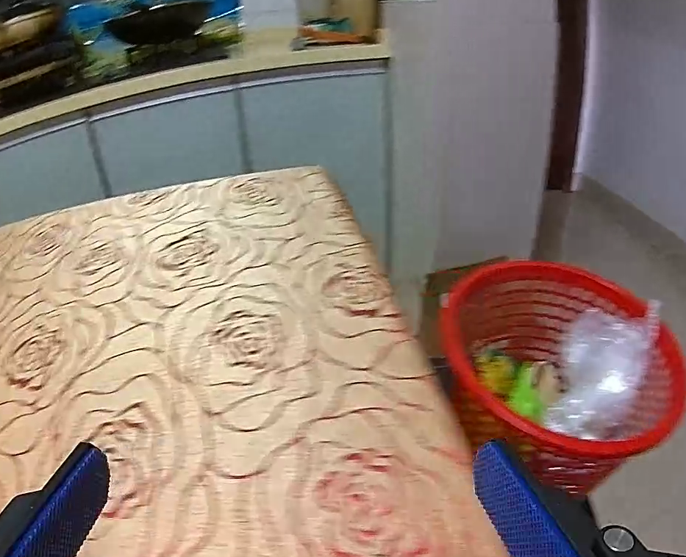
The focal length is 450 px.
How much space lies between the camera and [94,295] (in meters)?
0.353

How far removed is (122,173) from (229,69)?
1.188ft

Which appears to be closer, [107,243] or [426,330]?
[107,243]

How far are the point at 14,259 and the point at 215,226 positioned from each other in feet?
0.819

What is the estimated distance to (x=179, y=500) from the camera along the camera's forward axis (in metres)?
0.199

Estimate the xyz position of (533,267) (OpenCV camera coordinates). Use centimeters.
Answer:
(17.2, -1.2, 38.3)

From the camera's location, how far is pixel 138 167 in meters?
1.001

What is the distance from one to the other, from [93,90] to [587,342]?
1.058 m

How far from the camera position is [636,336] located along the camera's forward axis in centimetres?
30.1

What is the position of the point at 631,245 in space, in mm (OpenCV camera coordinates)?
(1318, -181, 1755)

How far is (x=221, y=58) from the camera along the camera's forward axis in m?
1.003

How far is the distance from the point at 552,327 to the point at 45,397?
433 mm

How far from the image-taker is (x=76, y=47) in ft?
3.932

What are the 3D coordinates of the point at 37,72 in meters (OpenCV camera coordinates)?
(-0.738, -0.545, 0.861)

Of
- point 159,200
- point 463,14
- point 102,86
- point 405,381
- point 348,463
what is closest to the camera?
point 348,463

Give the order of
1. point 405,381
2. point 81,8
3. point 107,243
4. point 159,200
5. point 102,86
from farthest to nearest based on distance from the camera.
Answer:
point 81,8, point 102,86, point 159,200, point 107,243, point 405,381

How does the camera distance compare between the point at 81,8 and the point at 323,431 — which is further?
the point at 81,8

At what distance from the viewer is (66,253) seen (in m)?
0.420

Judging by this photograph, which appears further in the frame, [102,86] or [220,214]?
[102,86]

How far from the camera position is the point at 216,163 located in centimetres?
106.7

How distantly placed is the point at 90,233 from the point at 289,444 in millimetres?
372

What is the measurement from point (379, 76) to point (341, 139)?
0.197 meters

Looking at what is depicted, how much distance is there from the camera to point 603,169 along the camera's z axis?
203.4 centimetres
